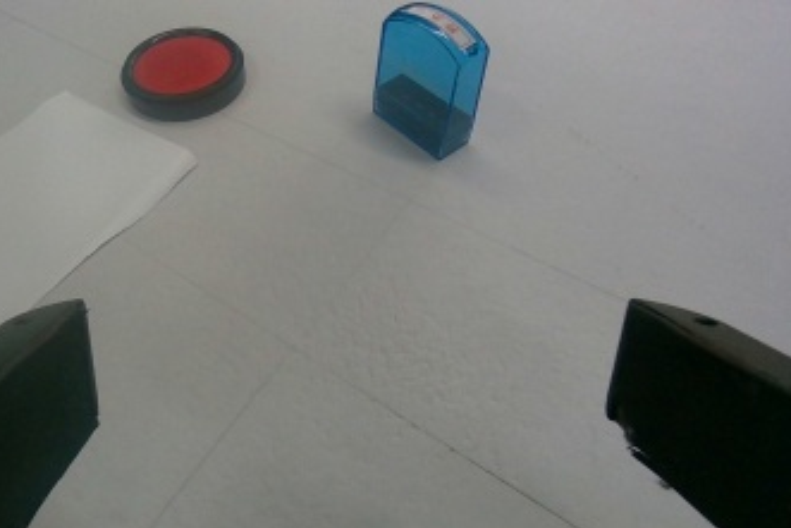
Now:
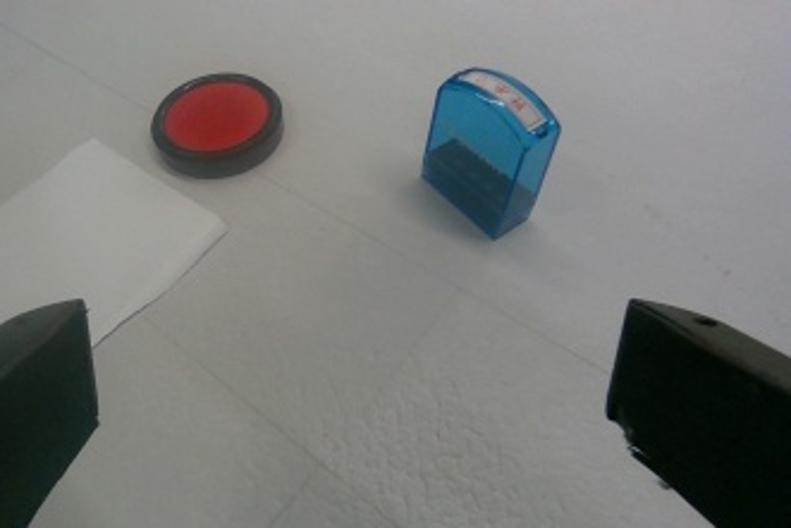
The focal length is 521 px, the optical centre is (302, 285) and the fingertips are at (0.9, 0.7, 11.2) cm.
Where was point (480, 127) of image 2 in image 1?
[421, 54]
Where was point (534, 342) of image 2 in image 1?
[476, 240]
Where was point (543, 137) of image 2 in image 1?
[474, 55]
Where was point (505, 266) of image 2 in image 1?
[449, 181]
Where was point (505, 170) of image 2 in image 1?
[444, 94]
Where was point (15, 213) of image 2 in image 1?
out of view
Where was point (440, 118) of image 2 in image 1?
[387, 50]
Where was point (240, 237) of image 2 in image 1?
[210, 168]
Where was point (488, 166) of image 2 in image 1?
[431, 94]
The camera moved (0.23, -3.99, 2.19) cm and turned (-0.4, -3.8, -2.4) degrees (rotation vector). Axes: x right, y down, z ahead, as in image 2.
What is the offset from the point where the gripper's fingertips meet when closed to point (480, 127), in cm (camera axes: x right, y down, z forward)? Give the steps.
Same point in image 1: (421, 54)
Lens distortion: small
With the camera's turn undone = (421, 54) rotated by (0.4, 3.8, 2.4) degrees = (468, 51)
Parallax in y = 51 - 127 = -76 px
Pixels from centre = 51 - 285 = -234 px
Depth = (focal length * move down - pixels from centre * move ahead) / parallax = (521 * (-3.99) - (-234) * 2.19) / (-76) = (-2078.79 - (-512.46)) / (-76) = -1566.33 / (-76) = 20.6 cm
Right of the camera = (x - centre x) * depth / focal length = (480 - 302) * 20.6 / 521 = 7.0 cm
Down from the camera = (y - centre y) * depth / focal length = (127 - 285) * 20.6 / 521 = -6.2 cm
From the fingertips = (right, down, depth) - fingertips = (7.0, -6.2, 20.6) - (0.9, 0.7, 11.2) = (6.1, -6.9, 9.4) cm
Between the fingers? no
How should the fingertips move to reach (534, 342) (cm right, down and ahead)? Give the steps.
Same point in image 1: (476, 240)
Lens distortion: small
With the camera's turn undone = (476, 240) rotated by (0.4, 3.8, 2.4) degrees = (517, 243)
Parallax in y = 243 - 342 = -99 px
Pixels from centre = 243 - 285 = -42 px
Depth = (focal length * move down - pixels from centre * move ahead) / parallax = (521 * (-3.99) - (-42) * 2.19) / (-99) = (-2078.79 - (-91.98)) / (-99) = -1986.81 / (-99) = 20.1 cm
Right of the camera = (x - centre x) * depth / focal length = (534 - 302) * 20.1 / 521 = 9.0 cm
Down from the camera = (y - centre y) * depth / focal length = (342 - 285) * 20.1 / 521 = 2.2 cm
From the fingertips = (right, down, depth) - fingertips = (9.0, 2.2, 20.1) - (0.9, 0.7, 11.2) = (8.1, 1.5, 8.9) cm
Between the fingers? no
